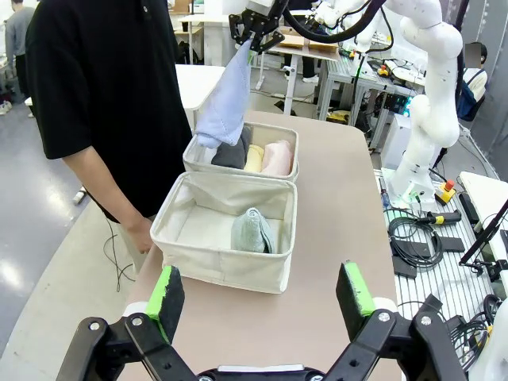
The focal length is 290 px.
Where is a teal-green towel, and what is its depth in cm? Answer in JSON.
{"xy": [252, 231], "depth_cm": 51.5}
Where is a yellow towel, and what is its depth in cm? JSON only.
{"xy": [254, 159], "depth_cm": 80.0}
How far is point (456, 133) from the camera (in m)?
0.787
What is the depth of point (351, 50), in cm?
246.6
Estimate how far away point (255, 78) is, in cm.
384.3
